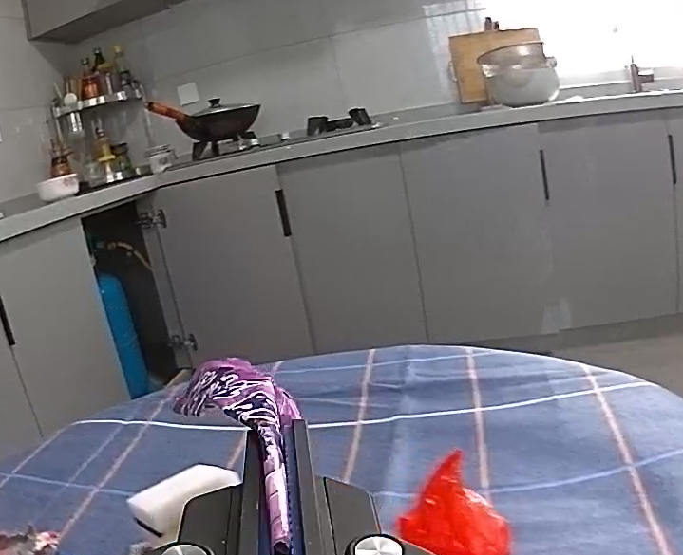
can see the red crumpled plastic scrap ... yes
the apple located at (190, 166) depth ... apple not visible
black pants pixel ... black pants not visible
sensor-to-surface at (225, 49) distance ... 2.253 metres
lens-to-surface at (662, 396) distance ... 0.361 metres
